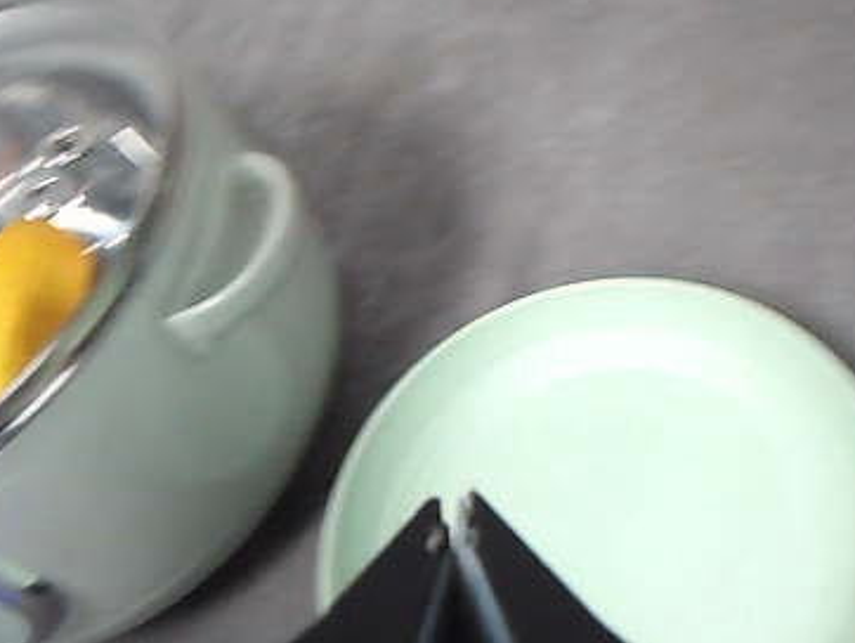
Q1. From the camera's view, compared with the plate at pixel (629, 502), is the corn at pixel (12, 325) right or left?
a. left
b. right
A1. a.

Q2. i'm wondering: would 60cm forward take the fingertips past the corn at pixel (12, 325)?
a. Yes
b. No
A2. a.

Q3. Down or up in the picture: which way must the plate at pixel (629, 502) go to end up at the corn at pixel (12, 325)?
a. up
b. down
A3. a.

